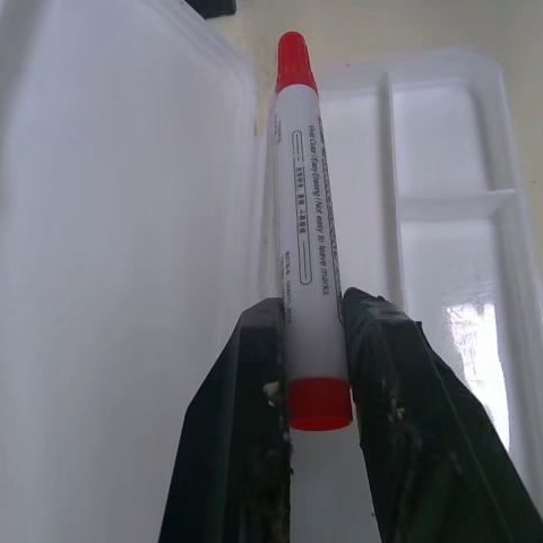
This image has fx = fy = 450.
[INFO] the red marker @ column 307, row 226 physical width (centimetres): 1.3
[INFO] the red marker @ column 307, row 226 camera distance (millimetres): 104
